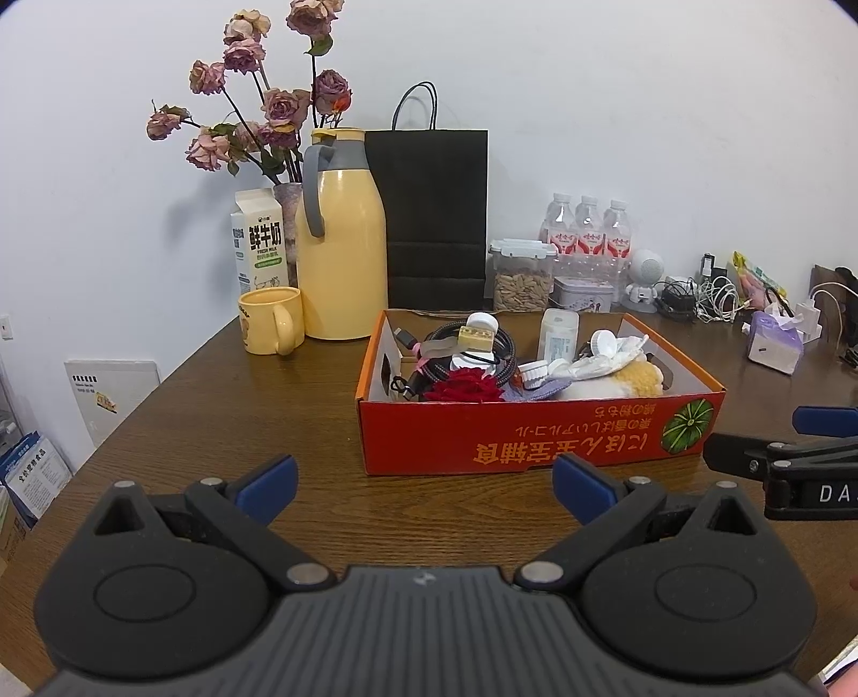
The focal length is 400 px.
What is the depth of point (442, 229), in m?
0.653
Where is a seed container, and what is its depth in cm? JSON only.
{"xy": [520, 276], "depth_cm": 66.3}
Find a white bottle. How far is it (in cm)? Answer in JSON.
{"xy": [558, 335], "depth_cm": 40.3}
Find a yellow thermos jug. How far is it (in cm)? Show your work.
Pixel: (341, 242)
Opposite edges: (295, 236), (386, 233)
Apparent size = √((386 - 295)² + (236 - 233)²) = 91 px
Physical size ≈ 13.0 cm
Distance from the camera = focal length × physical size / apparent size = 400 × 13.0 / 91 = 57.1 cm
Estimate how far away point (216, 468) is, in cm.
30.8
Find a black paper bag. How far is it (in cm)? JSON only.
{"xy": [435, 215], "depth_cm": 64.5}
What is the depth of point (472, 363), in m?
0.343
